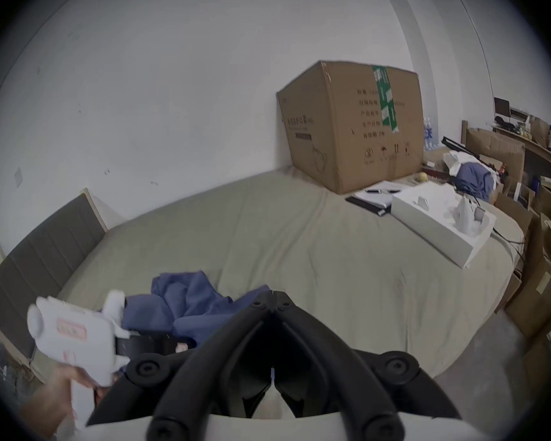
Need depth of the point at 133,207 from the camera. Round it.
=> 1.03 meters
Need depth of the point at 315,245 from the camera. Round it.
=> 0.44 meters
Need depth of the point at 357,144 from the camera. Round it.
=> 0.58 meters
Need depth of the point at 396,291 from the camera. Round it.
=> 0.27 meters
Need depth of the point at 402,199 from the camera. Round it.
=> 0.43 meters
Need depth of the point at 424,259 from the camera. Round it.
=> 0.31 meters
